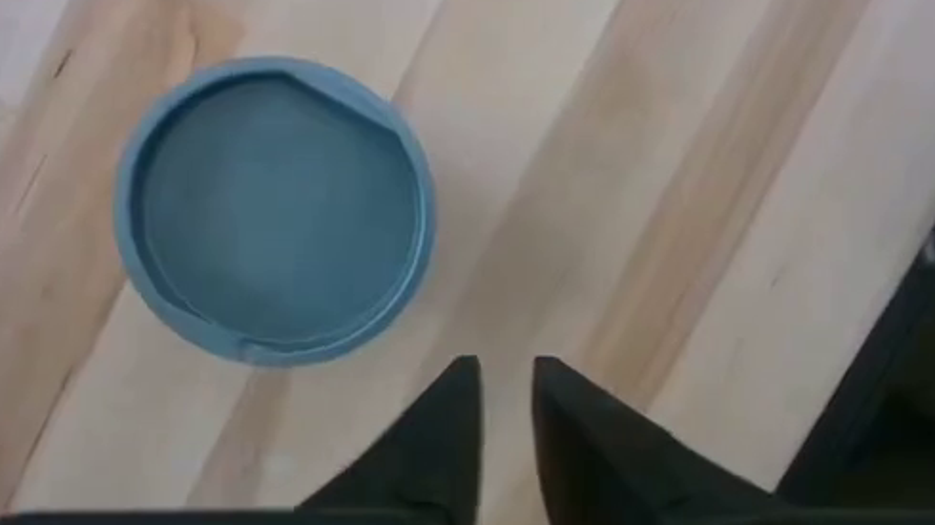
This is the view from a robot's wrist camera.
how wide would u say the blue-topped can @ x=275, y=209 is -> approx. 6.3 centimetres
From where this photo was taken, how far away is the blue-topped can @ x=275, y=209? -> approx. 13.3 centimetres
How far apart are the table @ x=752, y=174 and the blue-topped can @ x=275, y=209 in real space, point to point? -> approx. 16.1 centimetres
